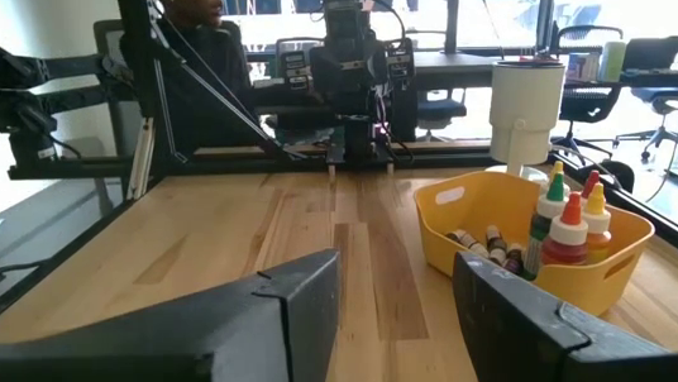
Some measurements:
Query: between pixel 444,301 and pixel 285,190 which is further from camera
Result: pixel 285,190
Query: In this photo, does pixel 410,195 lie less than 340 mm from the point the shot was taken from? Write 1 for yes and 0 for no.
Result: 0
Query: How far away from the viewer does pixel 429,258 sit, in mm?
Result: 443 mm
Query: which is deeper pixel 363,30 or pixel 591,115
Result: pixel 591,115
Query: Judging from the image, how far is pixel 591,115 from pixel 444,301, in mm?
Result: 2969 mm
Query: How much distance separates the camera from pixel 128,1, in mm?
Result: 660 mm
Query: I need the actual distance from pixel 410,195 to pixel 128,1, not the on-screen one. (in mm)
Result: 536 mm
